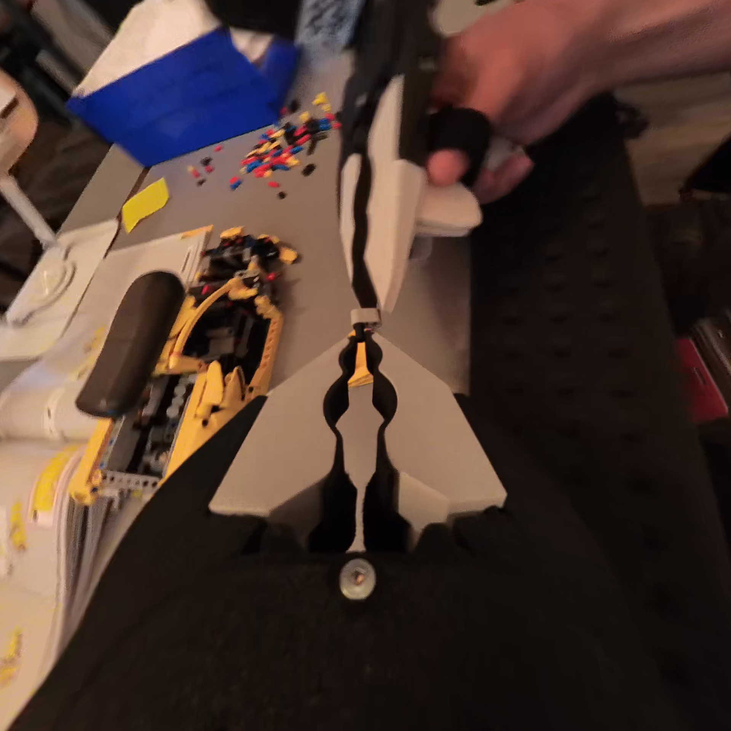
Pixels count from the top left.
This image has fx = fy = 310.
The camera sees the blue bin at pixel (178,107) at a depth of 40 cm.
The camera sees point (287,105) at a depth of 42 cm.
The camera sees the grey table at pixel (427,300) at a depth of 23 cm.
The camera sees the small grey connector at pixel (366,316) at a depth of 15 cm.
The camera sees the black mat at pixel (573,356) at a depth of 16 cm.
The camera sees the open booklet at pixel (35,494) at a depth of 24 cm.
